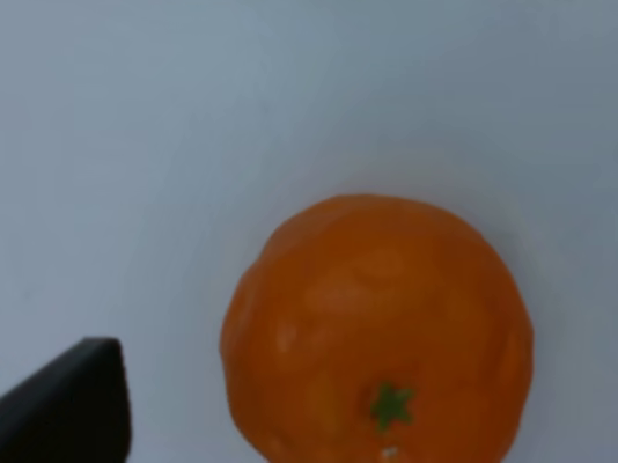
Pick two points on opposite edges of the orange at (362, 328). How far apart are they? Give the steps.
Actual size ≈ 6.9 cm
Opposite edges: (222, 328), (531, 328)
Size in the image = 531 - 222 = 309 px
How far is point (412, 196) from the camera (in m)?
0.197
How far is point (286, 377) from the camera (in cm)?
13.8
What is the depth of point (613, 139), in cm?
19.2
